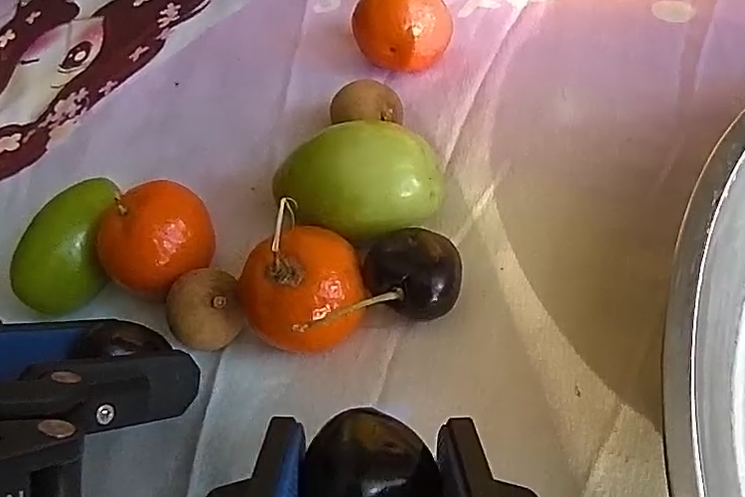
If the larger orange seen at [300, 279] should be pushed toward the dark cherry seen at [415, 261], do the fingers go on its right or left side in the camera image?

Left

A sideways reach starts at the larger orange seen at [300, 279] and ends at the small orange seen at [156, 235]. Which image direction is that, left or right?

Left

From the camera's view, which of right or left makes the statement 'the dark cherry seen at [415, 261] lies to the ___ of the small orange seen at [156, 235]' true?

Right

